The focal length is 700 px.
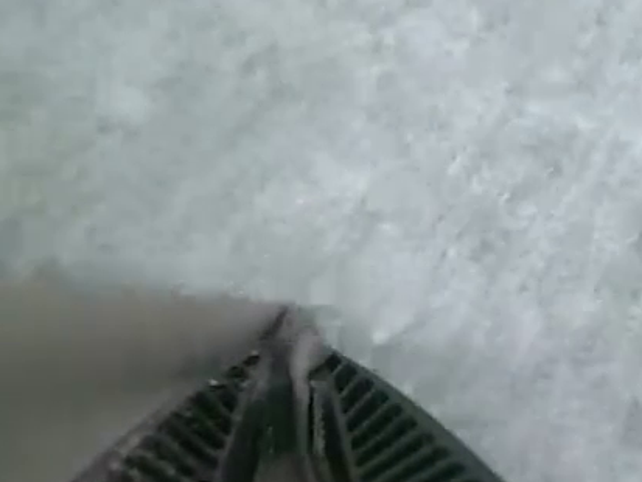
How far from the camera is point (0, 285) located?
0.398ft

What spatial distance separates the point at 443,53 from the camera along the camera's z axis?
0.115 m

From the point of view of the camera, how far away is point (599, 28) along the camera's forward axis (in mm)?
115

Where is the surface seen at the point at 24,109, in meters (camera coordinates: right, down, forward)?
(-0.048, -0.021, 0.117)

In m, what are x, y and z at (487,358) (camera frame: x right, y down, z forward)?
(0.030, 0.021, 0.125)

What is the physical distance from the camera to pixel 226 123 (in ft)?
0.385

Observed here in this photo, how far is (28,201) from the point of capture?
0.120 m

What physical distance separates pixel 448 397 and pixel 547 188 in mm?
41

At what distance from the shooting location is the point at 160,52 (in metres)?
0.115

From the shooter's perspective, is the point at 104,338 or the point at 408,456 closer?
the point at 408,456

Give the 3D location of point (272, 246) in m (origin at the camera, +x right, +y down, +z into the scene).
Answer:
(-0.008, 0.001, 0.121)

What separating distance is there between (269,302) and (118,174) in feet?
0.108

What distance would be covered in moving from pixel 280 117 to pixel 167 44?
21 millimetres

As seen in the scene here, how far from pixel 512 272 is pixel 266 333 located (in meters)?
0.044

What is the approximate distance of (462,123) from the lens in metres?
0.117

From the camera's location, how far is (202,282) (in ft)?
0.400

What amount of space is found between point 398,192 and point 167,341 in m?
0.047

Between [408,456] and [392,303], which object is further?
[392,303]

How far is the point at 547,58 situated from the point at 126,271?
7.8 centimetres

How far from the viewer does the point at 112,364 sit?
12.2cm
